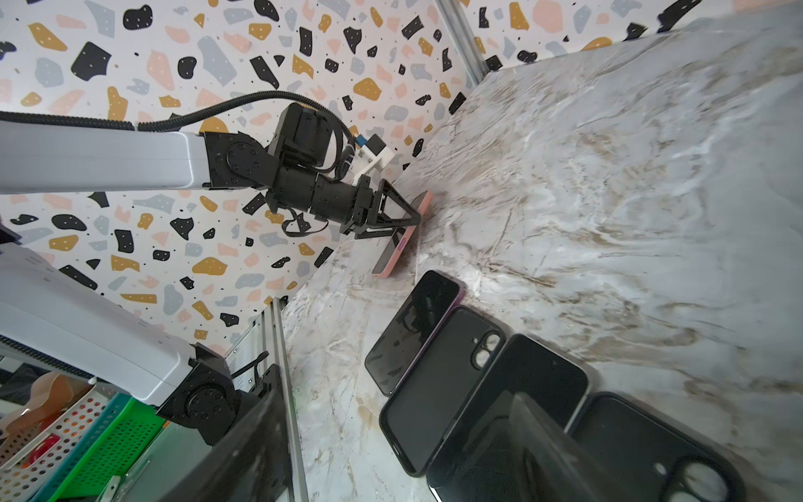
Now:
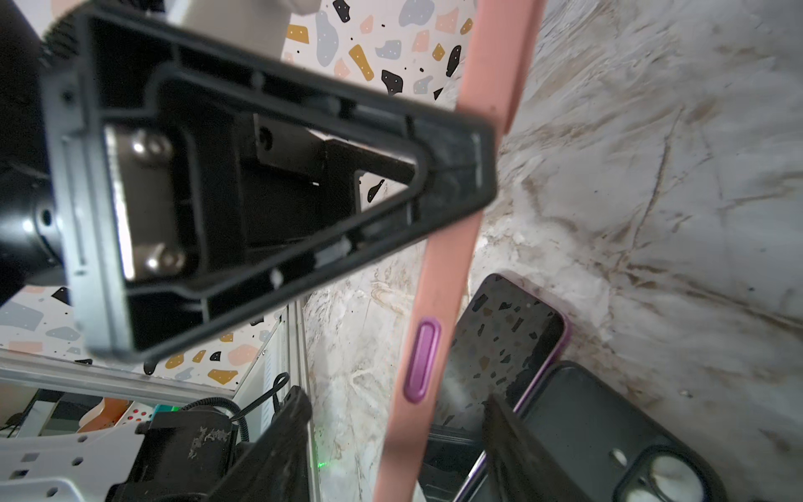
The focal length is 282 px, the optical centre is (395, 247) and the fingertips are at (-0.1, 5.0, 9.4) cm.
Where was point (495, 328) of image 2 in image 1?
[426, 297]
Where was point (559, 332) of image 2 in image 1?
[456, 293]
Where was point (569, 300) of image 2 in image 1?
[464, 281]
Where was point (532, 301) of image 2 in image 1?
[446, 280]
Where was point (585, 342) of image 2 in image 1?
[468, 298]
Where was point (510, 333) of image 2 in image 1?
[433, 298]
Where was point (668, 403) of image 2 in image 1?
[496, 315]
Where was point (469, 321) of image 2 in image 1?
[414, 296]
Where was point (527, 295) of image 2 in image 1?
[444, 278]
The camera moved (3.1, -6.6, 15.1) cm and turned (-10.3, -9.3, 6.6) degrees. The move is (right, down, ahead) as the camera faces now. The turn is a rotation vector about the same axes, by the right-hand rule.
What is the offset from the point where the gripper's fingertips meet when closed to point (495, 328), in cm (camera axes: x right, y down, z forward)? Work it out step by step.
Match in image 1: (426, 297)
Lens distortion: small
Corrected for the turn = (426, 297) rotated by (10.3, 9.3, -6.6) degrees = (476, 240)
Parallax in y = 240 - 328 = -88 px
Pixels from centre = 240 - 247 = -7 px
Depth = (focal length * move down - pixels from centre * move ahead) / parallax = (282 * (-6.6) - (-7) * 15.1) / (-88) = (-1861.2 - (-105.7)) / (-88) = -1755.5 / (-88) = 19.9 cm
Right of the camera: about 7.1 cm
Down from the camera: about 5.3 cm
Offset = (right, down, depth) - fingertips = (7.1, 5.3, 19.9) - (-0.1, 5.0, 9.4) = (7.2, 0.3, 10.5) cm
Would closing now pinch that exact spot? no
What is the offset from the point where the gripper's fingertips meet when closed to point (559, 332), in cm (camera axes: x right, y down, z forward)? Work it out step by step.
Match in image 1: (456, 293)
Lens distortion: small
Corrected for the turn = (456, 293) rotated by (10.3, 9.3, -6.6) degrees = (507, 233)
Parallax in y = 233 - 332 = -99 px
Pixels from centre = 233 - 247 = -14 px
Depth = (focal length * move down - pixels from centre * move ahead) / parallax = (282 * (-6.6) - (-14) * 15.1) / (-99) = (-1861.2 - (-211.4)) / (-99) = -1649.8 / (-99) = 16.7 cm
Right of the camera: about 9.7 cm
Down from the camera: about 4.7 cm
Offset = (right, down, depth) - fingertips = (9.7, 4.7, 16.7) - (-0.1, 5.0, 9.4) = (9.8, -0.3, 7.3) cm
Would closing now pinch that exact spot? no
